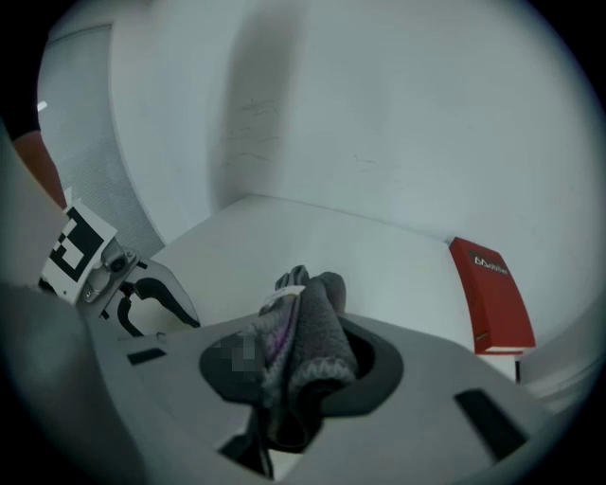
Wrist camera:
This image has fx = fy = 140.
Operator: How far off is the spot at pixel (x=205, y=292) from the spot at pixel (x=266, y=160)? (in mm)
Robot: 397 mm.
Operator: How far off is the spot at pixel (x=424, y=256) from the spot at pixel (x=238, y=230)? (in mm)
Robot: 430 mm.
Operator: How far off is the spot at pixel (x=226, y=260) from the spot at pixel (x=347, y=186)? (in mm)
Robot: 328 mm.
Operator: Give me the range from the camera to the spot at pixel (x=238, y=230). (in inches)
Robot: 13 in.
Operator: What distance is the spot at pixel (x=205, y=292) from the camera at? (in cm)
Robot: 20 cm.
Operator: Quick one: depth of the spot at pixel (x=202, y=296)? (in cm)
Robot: 20 cm.
